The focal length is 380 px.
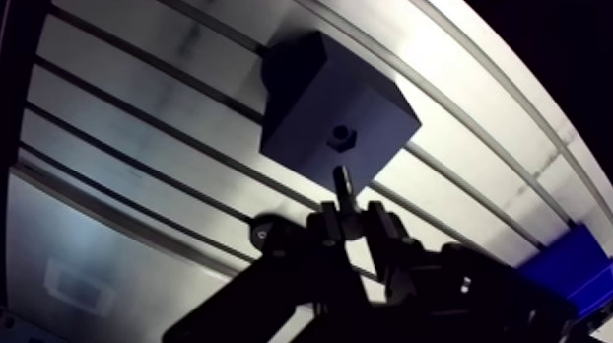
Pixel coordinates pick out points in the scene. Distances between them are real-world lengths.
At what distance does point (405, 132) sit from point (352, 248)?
0.633ft

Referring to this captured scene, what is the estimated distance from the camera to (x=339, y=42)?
26.8cm

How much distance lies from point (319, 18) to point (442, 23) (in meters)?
0.10

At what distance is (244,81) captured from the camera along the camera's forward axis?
0.28 m

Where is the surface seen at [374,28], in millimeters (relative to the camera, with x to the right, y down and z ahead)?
(50, -105, 261)

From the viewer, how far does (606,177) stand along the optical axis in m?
0.35

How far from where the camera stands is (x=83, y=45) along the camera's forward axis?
0.833 ft

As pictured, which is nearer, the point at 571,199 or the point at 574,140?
the point at 574,140

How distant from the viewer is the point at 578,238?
1.258 ft

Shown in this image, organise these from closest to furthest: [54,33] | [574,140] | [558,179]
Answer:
1. [54,33]
2. [574,140]
3. [558,179]

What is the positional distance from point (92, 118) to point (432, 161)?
0.31 m

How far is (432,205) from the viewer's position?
0.36 metres

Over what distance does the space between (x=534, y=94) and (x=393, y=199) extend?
0.561 feet

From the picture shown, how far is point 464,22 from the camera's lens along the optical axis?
0.847ft

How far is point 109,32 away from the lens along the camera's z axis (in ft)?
0.82

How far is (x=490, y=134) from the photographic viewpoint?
0.31 metres

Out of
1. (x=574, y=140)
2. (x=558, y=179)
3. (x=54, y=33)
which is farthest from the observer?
(x=558, y=179)

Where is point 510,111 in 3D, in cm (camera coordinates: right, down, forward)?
(18.3, -5.4, 30.2)

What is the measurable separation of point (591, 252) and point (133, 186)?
1.717 ft

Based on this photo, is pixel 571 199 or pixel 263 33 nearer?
pixel 263 33

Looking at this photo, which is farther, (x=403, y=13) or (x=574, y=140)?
(x=574, y=140)

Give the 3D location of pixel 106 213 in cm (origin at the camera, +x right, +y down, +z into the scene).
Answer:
(-20.6, 4.3, 35.2)

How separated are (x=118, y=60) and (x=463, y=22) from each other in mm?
271
